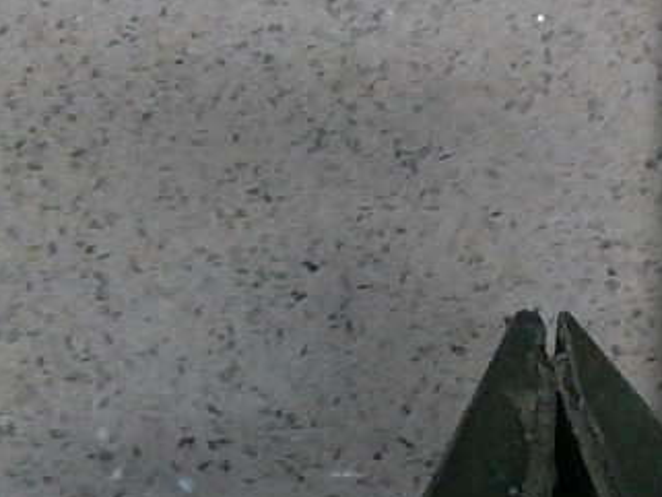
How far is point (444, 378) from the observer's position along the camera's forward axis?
6.98 inches

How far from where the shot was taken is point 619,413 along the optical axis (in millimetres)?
77

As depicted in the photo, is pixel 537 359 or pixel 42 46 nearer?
pixel 537 359

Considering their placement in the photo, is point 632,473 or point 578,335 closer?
point 632,473

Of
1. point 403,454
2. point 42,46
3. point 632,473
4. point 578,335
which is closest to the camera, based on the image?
point 632,473

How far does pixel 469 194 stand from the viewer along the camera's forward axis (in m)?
0.184

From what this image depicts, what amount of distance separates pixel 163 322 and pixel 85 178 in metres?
0.038

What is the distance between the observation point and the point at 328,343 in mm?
181

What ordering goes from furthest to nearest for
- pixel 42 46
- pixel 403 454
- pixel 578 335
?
pixel 42 46 → pixel 403 454 → pixel 578 335

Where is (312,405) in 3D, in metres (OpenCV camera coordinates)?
(-0.003, 0.033, 0.180)

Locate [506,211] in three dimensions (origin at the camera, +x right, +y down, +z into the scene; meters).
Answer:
(0.040, -0.008, 0.182)

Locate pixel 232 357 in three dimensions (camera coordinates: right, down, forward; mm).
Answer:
(-20, 23, 183)

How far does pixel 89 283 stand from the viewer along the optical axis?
0.190 metres

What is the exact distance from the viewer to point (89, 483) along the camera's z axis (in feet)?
0.597

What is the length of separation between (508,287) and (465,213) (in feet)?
0.063

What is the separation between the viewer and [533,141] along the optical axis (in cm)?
18.4

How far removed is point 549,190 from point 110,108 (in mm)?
103

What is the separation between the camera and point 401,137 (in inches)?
7.40

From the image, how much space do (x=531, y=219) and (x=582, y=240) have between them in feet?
0.041

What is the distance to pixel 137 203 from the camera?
192 mm

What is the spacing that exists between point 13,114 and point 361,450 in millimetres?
110

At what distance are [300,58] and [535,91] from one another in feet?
0.183

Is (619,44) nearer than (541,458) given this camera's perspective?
No
